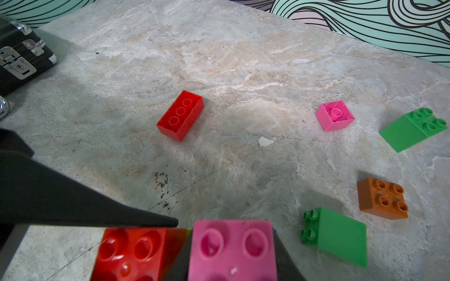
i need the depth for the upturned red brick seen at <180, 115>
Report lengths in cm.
20.5 cm
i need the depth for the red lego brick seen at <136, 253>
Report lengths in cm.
7.0 cm
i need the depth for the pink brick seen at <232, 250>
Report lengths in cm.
5.5 cm
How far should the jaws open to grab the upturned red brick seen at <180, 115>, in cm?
3.7 cm
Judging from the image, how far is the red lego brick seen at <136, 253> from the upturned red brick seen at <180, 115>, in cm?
15.7 cm
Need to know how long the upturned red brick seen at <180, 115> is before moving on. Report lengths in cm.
6.6 cm
